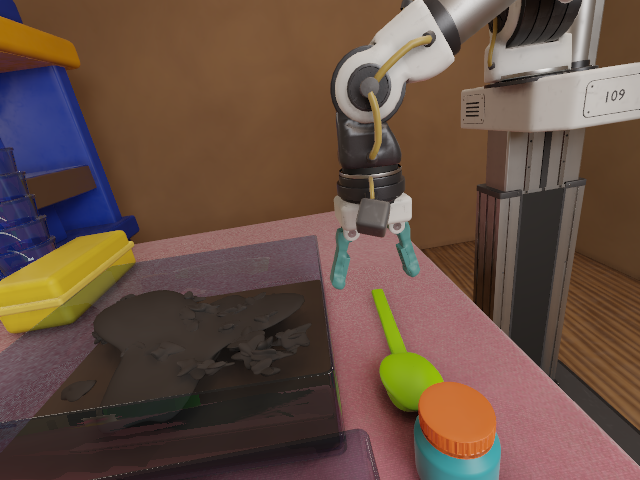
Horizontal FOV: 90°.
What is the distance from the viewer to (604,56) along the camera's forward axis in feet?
6.00

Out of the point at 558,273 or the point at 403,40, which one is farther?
the point at 558,273

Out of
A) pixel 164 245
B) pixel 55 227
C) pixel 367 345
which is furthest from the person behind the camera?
pixel 55 227

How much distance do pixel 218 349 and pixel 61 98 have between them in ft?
5.17

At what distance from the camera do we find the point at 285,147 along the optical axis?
2255mm

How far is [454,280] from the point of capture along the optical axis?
84.22 inches

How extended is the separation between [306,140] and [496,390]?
6.720ft

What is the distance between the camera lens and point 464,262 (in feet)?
7.69

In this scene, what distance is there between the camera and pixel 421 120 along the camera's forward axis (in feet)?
7.47

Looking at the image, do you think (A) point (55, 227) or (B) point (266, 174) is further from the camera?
(B) point (266, 174)

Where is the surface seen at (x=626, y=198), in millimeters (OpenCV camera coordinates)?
(1746, -236, 1840)

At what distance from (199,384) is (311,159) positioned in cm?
196.9

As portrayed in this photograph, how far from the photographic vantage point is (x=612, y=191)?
6.283 feet

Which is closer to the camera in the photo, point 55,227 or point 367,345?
point 367,345

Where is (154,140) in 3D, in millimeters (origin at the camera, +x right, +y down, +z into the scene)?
(-1107, -666, 2160)

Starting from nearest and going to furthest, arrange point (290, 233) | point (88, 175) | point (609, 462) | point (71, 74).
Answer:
point (609, 462), point (290, 233), point (88, 175), point (71, 74)

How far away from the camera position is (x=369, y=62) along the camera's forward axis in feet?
0.86

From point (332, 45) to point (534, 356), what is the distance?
2012 millimetres

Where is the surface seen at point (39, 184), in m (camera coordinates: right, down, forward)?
(-1.068, -0.211, 1.230)

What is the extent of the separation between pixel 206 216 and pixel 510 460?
7.571 feet

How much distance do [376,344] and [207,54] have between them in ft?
7.00

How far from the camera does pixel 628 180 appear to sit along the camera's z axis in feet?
5.94

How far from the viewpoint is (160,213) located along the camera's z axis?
2334mm
